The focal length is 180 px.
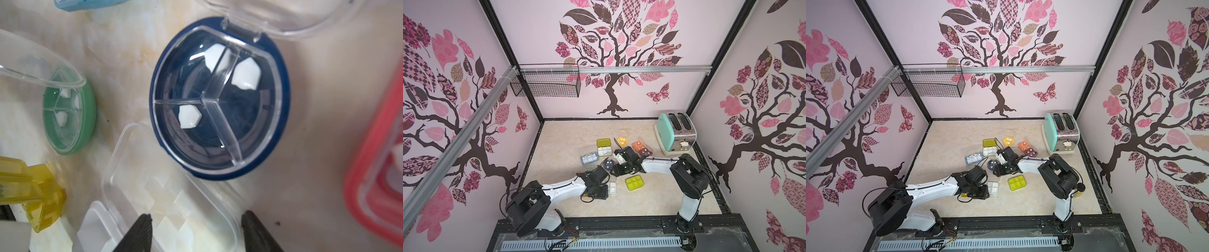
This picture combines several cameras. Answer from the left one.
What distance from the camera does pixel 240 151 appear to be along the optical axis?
85 mm

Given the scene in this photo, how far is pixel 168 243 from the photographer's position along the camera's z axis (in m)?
0.127

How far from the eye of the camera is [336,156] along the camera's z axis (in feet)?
0.265

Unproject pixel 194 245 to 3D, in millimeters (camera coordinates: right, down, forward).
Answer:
(-5, 71, 117)

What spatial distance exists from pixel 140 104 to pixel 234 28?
0.084 meters

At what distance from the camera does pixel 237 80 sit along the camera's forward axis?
0.298ft

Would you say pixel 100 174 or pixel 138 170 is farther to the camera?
pixel 100 174

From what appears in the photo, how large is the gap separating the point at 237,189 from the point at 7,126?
36.0cm

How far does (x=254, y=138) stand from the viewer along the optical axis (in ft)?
0.270

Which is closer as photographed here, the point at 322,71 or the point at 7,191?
the point at 322,71

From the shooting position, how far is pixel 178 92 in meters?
0.106

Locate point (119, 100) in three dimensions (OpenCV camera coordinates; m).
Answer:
(-0.066, -0.020, 0.146)

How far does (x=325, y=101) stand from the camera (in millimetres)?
82

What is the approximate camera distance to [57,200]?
0.186m

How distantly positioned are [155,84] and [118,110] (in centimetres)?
6.0

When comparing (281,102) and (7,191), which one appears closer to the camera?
(281,102)

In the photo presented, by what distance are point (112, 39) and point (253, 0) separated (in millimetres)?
114

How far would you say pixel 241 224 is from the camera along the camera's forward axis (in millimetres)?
103

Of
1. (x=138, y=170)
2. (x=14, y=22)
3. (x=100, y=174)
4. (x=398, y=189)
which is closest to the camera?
(x=398, y=189)

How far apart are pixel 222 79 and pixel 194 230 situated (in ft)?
0.292

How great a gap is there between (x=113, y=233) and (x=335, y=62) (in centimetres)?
16.8

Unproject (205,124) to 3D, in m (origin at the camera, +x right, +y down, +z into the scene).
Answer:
(0.002, -0.001, 0.101)

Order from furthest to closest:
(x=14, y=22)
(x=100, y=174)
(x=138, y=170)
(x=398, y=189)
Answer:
(x=14, y=22), (x=100, y=174), (x=138, y=170), (x=398, y=189)
